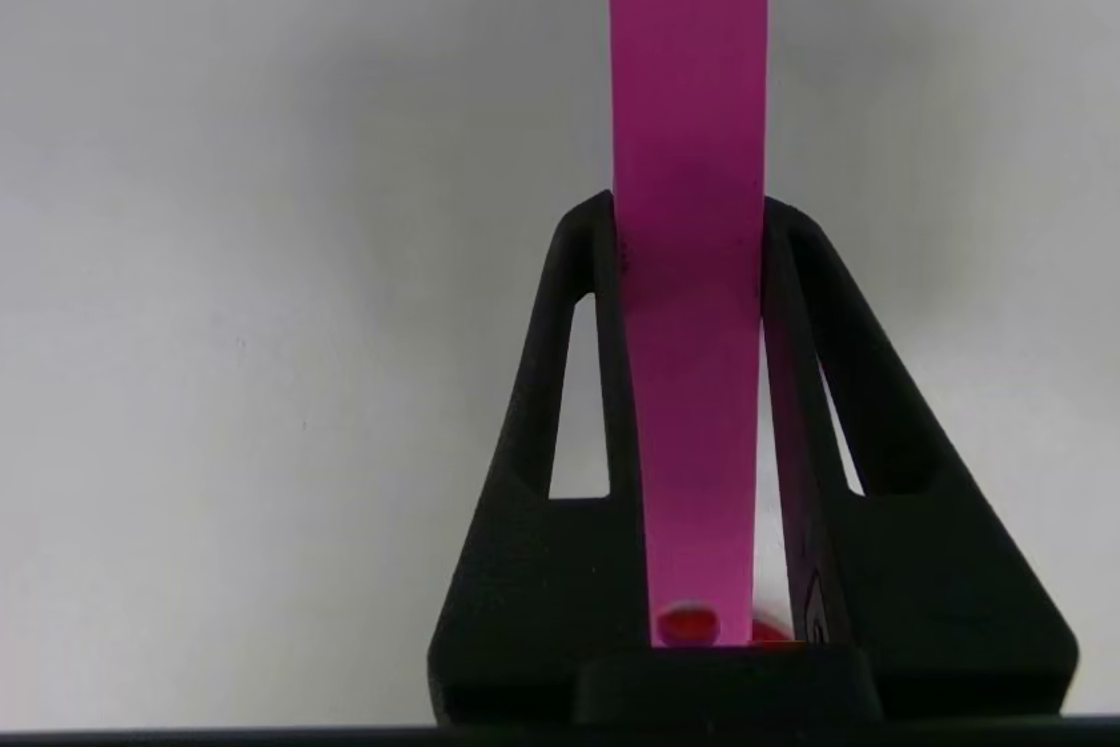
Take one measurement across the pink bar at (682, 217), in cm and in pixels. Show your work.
True span ≈ 2.0 cm
Edge pixels: (615, 217), (763, 217)
Apparent span = 763 − 615 = 148 px
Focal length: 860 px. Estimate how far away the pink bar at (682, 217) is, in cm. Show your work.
Depth = focal length × true span ÷ apparent span = 860 × 2.0 ÷ 148 = 11.6 cm
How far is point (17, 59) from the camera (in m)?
0.140
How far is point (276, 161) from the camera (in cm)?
14.5
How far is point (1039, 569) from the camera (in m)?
0.168
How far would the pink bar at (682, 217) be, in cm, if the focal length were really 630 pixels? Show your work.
Depth = focal length × true span ÷ apparent span = 630 × 2.0 ÷ 148 = 8.5 cm
